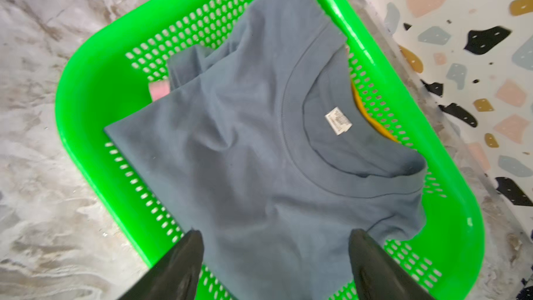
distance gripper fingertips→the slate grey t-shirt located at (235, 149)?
4.6 inches
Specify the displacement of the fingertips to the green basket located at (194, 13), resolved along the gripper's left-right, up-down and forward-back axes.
left 3.1 inches, up 3.7 inches and forward 5.6 inches
